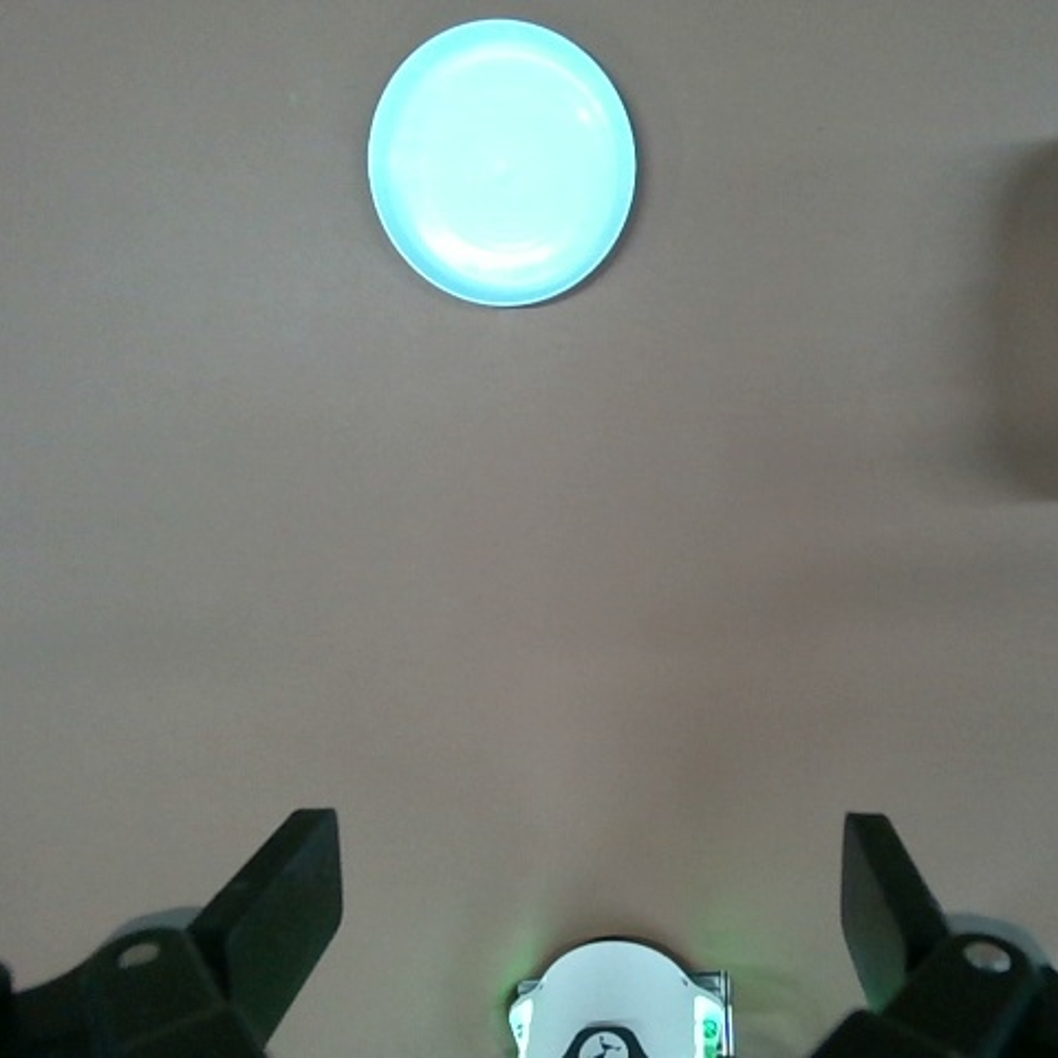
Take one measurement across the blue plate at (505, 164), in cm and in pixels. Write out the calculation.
Real size: about 18.6 cm
Opposite edges: (366, 164), (635, 164)
Apparent size = 635 - 366 = 269 px
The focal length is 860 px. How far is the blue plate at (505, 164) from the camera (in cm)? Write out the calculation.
Depth = focal length * real size / apparent size = 860 * 18.6 / 269 = 59.5 cm
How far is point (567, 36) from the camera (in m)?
0.58
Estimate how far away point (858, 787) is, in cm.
70.7
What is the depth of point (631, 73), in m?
0.59
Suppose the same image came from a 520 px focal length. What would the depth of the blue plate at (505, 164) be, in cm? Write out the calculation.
Depth = focal length * real size / apparent size = 520 * 18.6 / 269 = 36.0 cm
